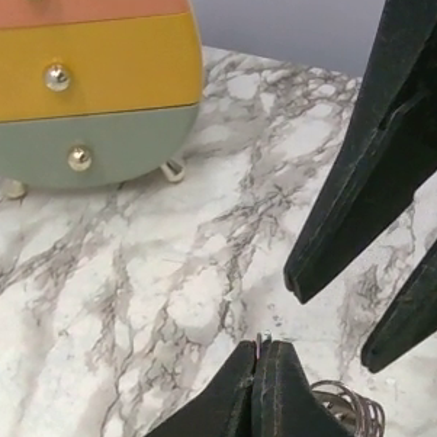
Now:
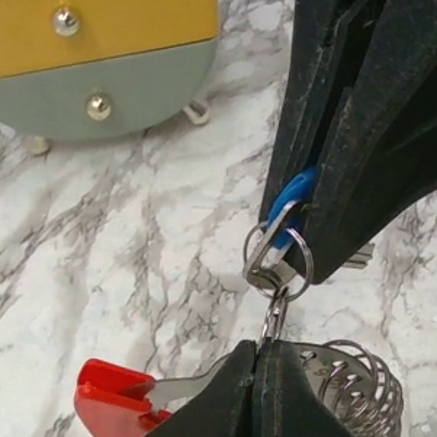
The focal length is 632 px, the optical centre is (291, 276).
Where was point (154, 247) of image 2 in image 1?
[123, 296]
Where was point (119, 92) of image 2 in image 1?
[101, 146]
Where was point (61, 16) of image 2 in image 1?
[54, 72]
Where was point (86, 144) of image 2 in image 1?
[62, 192]
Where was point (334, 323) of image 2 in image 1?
hidden
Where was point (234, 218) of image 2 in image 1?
[202, 273]
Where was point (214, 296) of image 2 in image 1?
[178, 347]
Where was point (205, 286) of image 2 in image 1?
[170, 337]
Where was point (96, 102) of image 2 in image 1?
[78, 153]
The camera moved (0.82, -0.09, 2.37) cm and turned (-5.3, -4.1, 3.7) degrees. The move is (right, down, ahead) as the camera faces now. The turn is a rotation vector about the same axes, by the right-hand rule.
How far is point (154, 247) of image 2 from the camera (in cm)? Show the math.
Same point in image 1: (123, 296)
Lens distortion: small
Corrected for the turn = (123, 296) rotated by (5.3, 4.1, -3.7) degrees = (170, 247)
Disparity in x = 170 - 154 = 16 px
Pixels from centre = 170 - 291 = -121 px
Depth = (focal length * move right - pixels from centre * move ahead) / disparity = (632 * 0.82 - (-121) * 2.37) / 16 = (518.24 - (-286.77)) / 16 = 805.01 / 16 = 50.3 cm
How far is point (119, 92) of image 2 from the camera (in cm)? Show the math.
Same point in image 1: (101, 146)
Lens distortion: small
Corrected for the turn = (101, 146) rotated by (5.3, 4.1, -3.7) degrees = (136, 98)
Disparity in x = 136 - 119 = 17 px
Pixels from centre = 136 - 291 = -155 px
Depth = (focal length * move right - pixels from centre * move ahead) / disparity = (632 * 0.82 - (-155) * 2.37) / 17 = (518.24 - (-367.35)) / 17 = 885.59 / 17 = 52.1 cm
